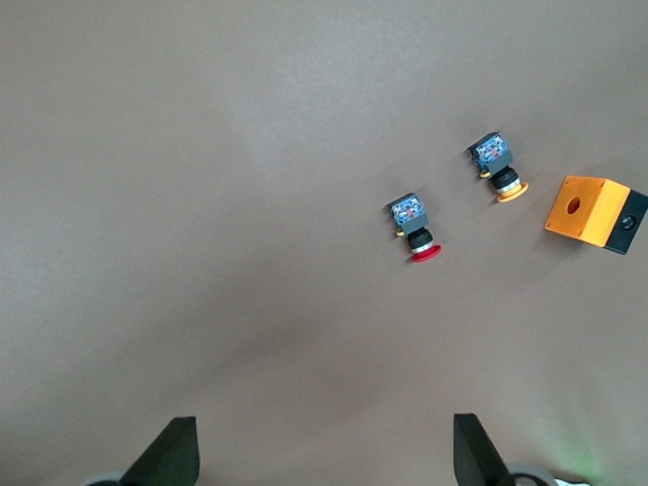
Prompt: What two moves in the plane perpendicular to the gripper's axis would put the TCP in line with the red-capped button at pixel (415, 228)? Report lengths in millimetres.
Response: 85 right, 61 up

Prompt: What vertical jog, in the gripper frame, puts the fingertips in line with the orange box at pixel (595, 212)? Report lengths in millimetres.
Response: 80 up

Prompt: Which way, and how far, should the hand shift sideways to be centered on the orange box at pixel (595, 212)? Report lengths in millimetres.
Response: 284 right

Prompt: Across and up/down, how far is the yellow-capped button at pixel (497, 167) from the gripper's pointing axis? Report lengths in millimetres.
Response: 180 right, 132 up

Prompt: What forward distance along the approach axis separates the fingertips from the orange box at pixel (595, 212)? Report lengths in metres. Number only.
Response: 0.329

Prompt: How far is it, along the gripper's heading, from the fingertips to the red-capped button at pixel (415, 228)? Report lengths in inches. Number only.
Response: 13.8

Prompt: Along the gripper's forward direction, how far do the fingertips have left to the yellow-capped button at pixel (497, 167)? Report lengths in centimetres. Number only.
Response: 35.6

